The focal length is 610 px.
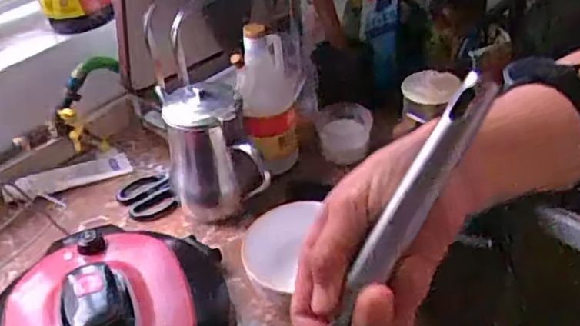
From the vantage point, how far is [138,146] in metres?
0.958

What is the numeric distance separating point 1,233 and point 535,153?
70.2 centimetres

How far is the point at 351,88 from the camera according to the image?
1012mm

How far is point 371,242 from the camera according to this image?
294 mm

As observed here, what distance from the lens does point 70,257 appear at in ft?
2.236

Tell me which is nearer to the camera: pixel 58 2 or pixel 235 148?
pixel 235 148

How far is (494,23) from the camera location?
36.86 inches

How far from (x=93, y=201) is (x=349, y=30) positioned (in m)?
0.467

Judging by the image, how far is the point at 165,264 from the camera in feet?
2.208

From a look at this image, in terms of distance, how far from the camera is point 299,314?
32.2cm

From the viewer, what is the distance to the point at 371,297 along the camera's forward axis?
285mm

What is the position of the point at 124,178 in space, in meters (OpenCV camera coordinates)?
(-0.246, 0.023, 0.901)

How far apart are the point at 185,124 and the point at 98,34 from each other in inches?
11.09

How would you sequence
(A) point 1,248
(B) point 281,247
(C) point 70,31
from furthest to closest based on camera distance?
(C) point 70,31, (A) point 1,248, (B) point 281,247

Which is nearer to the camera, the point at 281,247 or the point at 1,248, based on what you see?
the point at 281,247

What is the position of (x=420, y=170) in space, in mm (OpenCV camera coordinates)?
(63, 4, 291)

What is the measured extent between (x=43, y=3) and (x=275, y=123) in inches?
14.76

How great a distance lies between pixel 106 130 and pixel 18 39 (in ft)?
0.624

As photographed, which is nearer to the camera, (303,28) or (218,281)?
(218,281)

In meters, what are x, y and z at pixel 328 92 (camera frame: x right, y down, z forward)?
(0.064, -0.116, 0.998)

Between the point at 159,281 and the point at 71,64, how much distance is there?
415 millimetres

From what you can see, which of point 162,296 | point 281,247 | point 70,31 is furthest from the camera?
point 70,31

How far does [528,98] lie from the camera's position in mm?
387
